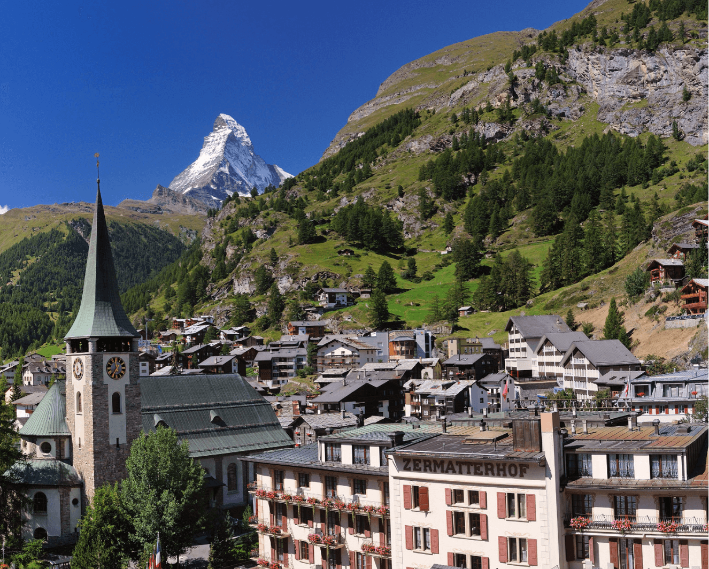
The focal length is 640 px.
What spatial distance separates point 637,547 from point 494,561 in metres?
7.97

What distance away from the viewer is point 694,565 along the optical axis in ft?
113

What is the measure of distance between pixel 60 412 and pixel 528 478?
50.8 meters

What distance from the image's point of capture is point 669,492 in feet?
115

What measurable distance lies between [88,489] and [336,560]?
1151 inches

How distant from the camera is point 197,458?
7138 cm

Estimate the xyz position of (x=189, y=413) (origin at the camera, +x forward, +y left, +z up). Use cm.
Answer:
(7606, 1953, -1518)

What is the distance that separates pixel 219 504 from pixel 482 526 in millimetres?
41193

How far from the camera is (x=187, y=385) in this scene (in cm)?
7900

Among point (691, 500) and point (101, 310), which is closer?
point (691, 500)

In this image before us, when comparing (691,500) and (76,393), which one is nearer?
(691,500)

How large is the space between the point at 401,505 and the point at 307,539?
10617mm

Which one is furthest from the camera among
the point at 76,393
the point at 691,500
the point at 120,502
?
the point at 76,393

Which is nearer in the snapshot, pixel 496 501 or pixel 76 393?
pixel 496 501

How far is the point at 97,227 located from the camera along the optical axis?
69.0 m

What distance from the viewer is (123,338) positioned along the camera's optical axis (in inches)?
2635

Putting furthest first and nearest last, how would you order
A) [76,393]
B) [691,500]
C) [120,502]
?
[76,393] > [120,502] > [691,500]

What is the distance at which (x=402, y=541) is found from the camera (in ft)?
137

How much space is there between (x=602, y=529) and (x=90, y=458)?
48.2 metres

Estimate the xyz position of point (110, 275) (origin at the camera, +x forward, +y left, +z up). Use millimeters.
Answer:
(69688, 26333, 1012)

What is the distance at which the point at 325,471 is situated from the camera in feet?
159

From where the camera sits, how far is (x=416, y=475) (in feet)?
136

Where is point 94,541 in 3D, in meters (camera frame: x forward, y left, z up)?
(52.09, 20.98, -20.81)
